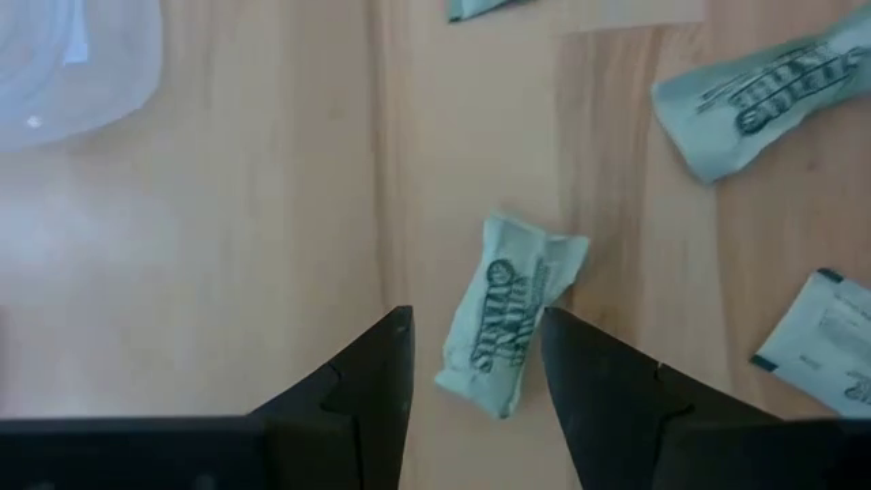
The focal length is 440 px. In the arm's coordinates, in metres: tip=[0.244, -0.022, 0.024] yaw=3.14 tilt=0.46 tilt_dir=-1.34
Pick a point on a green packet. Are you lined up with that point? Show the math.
Green packet: at (531, 257)
Where the gripper would land: (482, 320)
Offset right in the image ≈ 0.015 m
Offset up in the image ≈ 0.018 m
Image right, in the arm's axes = (cos(yaw), sin(yaw)) = (cos(3.14), sin(3.14)) = (-1.000, 0.002)
Image up, in the arm's axes = (-sin(yaw), cos(yaw)) = (-0.002, -1.000)
Move = offset right * image right + offset up * image up = 0.015 * (-1.000, 0.002) + 0.018 * (-0.002, -1.000) = (-0.015, -0.018) m
Goal = tip + move = (0.244, -0.022) + (-0.015, -0.018) = (0.229, -0.040) m
Length of the move = sqrt((-0.015)^2 + (-0.018)^2) = 0.023 m
Lined up (within 0.02 m)? 0.023 >= 0.02, so no
